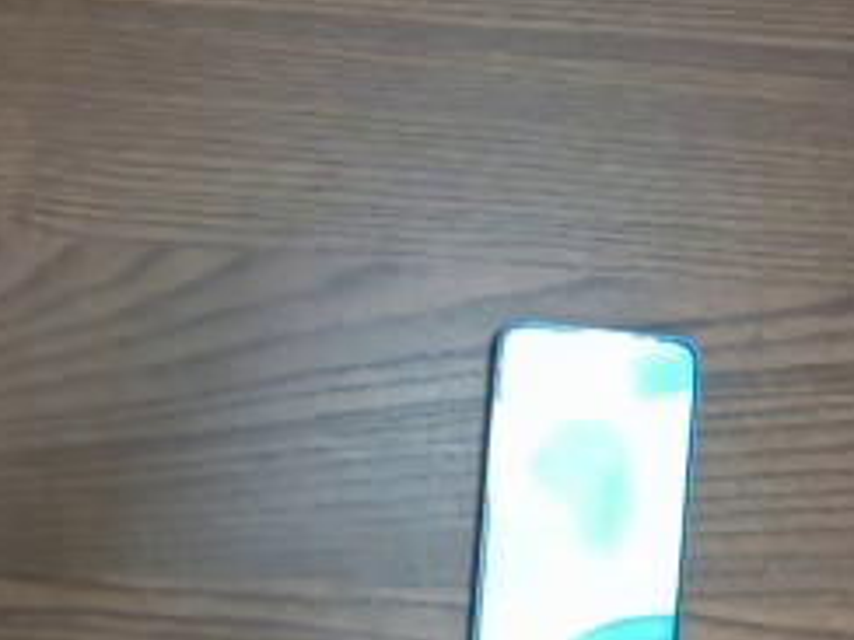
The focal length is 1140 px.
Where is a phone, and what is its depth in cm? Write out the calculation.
Location: (589, 414)
Edge pixels: (482, 539), (684, 555)
Size in the image = √((684 − 482)² + (555 − 539)²) = 203 px
Real size ≈ 7.4 cm
Distance from the camera = focal length × real size / size in the image = 1140 × 7.4 / 203 = 41.6 cm
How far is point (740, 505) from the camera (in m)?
0.425
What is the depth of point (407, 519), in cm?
41.6
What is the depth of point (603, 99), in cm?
42.6
